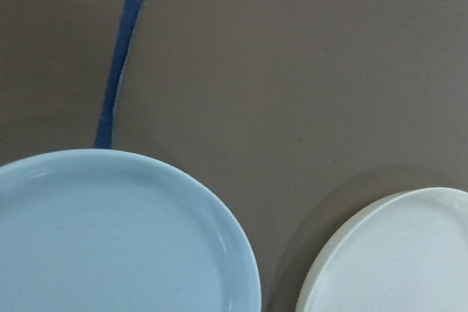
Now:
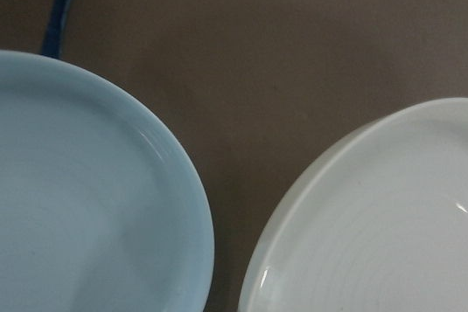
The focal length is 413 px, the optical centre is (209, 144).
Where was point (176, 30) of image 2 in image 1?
[212, 101]
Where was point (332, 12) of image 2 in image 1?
[346, 65]
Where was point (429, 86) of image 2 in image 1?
[436, 118]
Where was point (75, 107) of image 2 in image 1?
[135, 185]
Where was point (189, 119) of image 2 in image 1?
[229, 177]
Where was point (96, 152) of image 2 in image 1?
[155, 221]
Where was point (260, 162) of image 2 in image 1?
[293, 205]
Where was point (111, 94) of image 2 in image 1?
[168, 173]
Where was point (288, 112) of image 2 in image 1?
[314, 158]
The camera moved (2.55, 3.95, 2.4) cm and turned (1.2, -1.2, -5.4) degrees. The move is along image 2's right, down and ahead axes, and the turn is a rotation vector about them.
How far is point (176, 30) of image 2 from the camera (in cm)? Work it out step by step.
In image 1: (212, 101)
Lens distortion: small
With the camera's turn undone = (212, 101) rotated by (-1.2, 1.2, 5.4) degrees = (224, 111)
Disparity in y = 111 - 30 = 81 px
Pixels from centre = 111 - 144 = -33 px
Depth = (focal length * move down - pixels from centre * move ahead) / disparity = (413 * 3.95 - (-33) * 2.4) / 81 = (1631.35 - (-79.2)) / 81 = 1710.55 / 81 = 21.1 cm
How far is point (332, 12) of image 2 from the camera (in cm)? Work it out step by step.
In image 1: (346, 65)
Lens distortion: small
With the camera's turn undone = (346, 65) rotated by (-1.2, 1.2, 5.4) degrees = (362, 87)
Disparity in y = 87 - 12 = 75 px
Pixels from centre = 87 - 144 = -57 px
Depth = (focal length * move down - pixels from centre * move ahead) / disparity = (413 * 3.95 - (-57) * 2.4) / 75 = (1631.35 - (-136.8)) / 75 = 1768.15 / 75 = 23.6 cm
